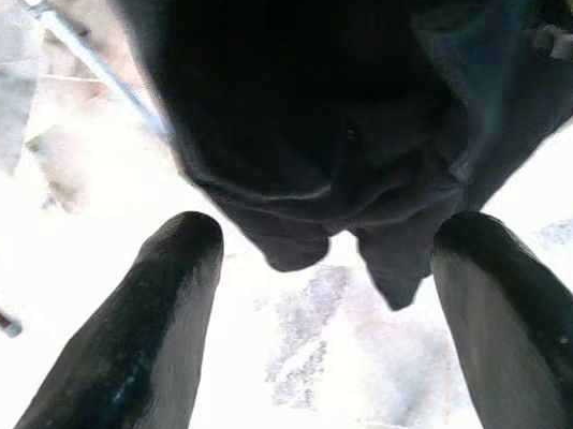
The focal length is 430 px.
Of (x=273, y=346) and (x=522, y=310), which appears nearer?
(x=522, y=310)

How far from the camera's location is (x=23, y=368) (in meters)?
0.80

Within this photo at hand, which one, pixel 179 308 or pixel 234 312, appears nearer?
pixel 179 308

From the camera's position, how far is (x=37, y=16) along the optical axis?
61.7cm

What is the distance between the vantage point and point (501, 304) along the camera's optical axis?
70mm

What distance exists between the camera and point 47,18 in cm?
62.1

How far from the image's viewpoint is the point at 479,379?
0.261 feet

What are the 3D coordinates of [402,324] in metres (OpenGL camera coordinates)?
(0.187, -0.178, -0.684)

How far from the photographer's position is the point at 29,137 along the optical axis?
0.89 m

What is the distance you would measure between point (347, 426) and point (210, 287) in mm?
650

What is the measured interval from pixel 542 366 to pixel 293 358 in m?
0.68

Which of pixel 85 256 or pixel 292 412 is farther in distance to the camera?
pixel 85 256

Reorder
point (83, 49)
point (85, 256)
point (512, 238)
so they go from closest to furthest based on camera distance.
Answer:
1. point (512, 238)
2. point (83, 49)
3. point (85, 256)

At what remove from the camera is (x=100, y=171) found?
0.85 metres

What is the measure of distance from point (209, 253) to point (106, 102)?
89.8 cm

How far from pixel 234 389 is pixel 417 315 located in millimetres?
326

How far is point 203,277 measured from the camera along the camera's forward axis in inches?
3.34

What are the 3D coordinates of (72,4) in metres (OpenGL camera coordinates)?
(-0.480, 0.471, -0.974)

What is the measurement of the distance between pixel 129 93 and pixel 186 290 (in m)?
0.73

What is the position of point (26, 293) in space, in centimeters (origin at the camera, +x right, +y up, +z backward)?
(-49.6, -15.1, -82.1)

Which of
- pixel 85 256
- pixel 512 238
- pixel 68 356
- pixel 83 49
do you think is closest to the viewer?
pixel 68 356

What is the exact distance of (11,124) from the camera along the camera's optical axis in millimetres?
905
